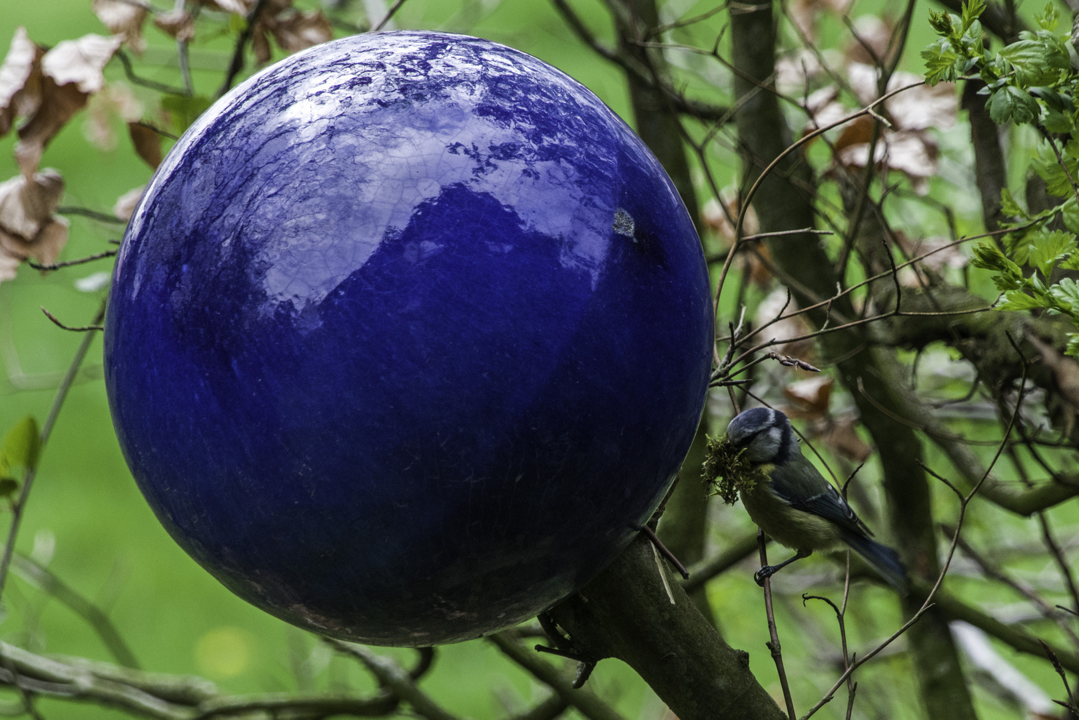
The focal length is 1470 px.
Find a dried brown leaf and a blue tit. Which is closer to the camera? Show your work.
Dried brown leaf: at (46, 122), depth: about 87.6 cm
Blue tit: at (800, 499), depth: about 68.7 cm
Depths: 68.7 < 87.6
Answer: blue tit
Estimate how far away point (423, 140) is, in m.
0.58
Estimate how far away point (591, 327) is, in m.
0.58
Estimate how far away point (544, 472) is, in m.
0.58
